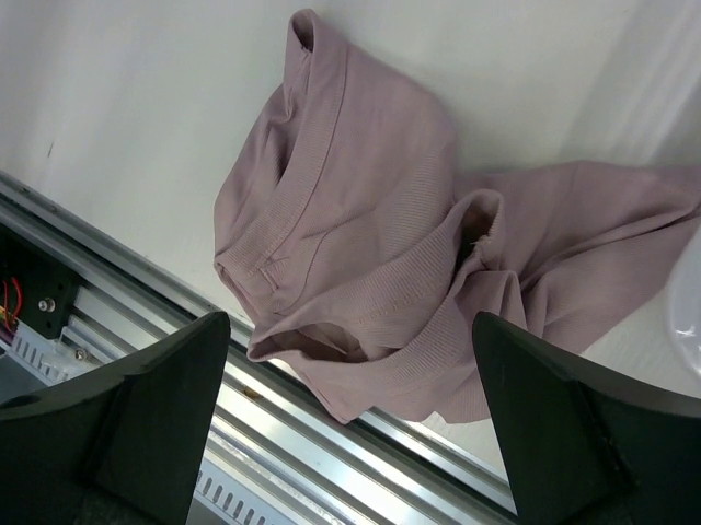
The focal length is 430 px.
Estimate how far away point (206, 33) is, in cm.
33.0
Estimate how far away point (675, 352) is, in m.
0.163
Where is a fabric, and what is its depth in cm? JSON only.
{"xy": [364, 254], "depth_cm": 25.7}
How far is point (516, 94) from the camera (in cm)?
26.7
